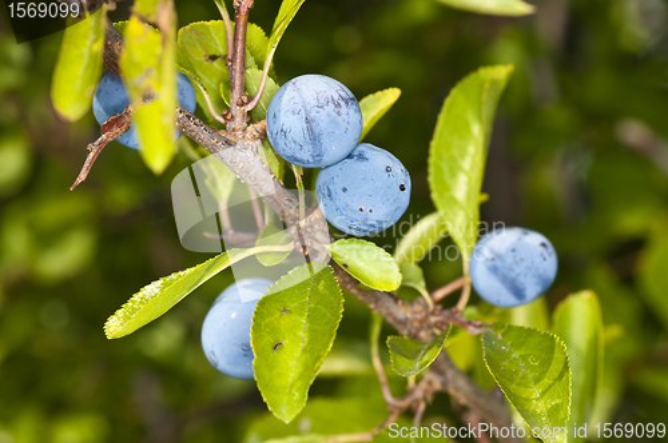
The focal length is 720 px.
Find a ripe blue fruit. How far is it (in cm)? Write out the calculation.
Location: (120, 100)
Opposite edges: (92, 106), (195, 99)
Size in pixels = √((195 - 92)² + (106 - 99)²) = 103 px
Physical size ≈ 1.3 cm
Distance = focal length × physical size / size in pixels = 720 × 1.3 / 103 = 9.1 cm
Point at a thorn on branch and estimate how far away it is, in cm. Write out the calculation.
Location: (103, 140)
Opposite edges: (70, 190), (130, 107)
Size in pixels = √((130 - 70)² + (190 - 107)²) = 102 px
Physical size ≈ 1.2 cm
Distance = focal length × physical size / size in pixels = 720 × 1.2 / 102 = 8.5 cm
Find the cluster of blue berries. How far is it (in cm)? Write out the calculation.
Location: (338, 154)
Opposite edges: (286, 83), (389, 226)
Size in pixels = √((389 - 286)² + (226 - 83)²) = 176 px
Physical size ≈ 2.1 cm
Distance = focal length × physical size / size in pixels = 720 × 2.1 / 176 = 8.6 cm
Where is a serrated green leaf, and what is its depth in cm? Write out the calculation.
Location: (464, 151)
Opposite edges: (462, 255), (478, 70)
Size in pixels = √((478 - 462)² + (255 - 70)²) = 186 px
Physical size ≈ 2.9 cm
Distance = focal length × physical size / size in pixels = 720 × 2.9 / 186 = 11.2 cm
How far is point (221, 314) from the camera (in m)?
0.101
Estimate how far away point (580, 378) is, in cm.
12.4
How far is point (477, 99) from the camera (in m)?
0.114
